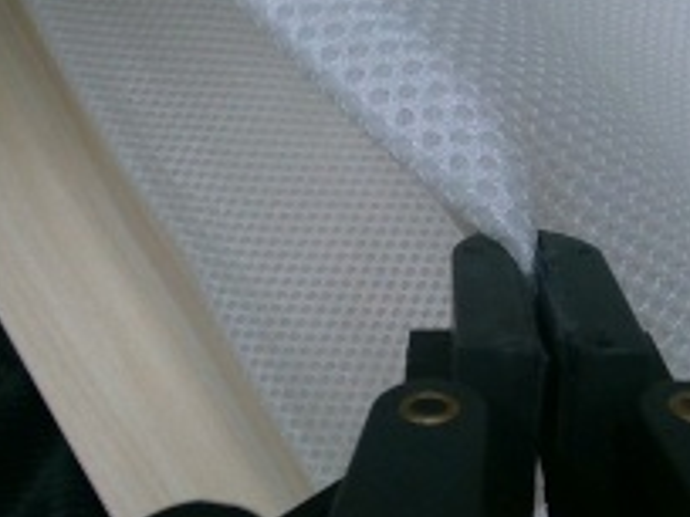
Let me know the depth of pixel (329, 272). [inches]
8.4 in
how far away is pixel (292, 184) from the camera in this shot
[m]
0.225 m
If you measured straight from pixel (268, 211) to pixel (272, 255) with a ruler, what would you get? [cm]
1.4 cm
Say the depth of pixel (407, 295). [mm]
208 mm
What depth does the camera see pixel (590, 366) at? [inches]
2.8 in
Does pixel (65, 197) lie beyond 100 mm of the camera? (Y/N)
Y
